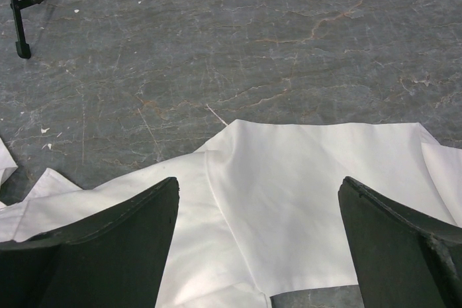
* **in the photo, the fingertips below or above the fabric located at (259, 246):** above
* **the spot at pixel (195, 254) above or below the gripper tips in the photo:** below
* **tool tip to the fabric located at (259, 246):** 14.3 cm
